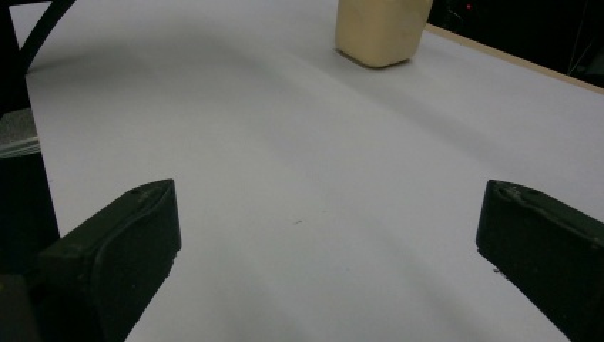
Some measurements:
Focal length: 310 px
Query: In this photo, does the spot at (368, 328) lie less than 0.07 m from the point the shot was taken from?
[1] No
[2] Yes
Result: [1]
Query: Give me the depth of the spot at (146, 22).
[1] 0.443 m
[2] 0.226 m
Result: [1]
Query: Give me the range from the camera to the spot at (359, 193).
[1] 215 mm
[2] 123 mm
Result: [1]
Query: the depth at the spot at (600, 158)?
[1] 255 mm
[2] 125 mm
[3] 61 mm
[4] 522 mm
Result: [1]
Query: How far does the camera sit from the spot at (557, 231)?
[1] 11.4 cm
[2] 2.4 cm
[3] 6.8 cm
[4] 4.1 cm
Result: [3]
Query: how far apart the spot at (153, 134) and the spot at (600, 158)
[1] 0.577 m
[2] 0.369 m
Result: [2]
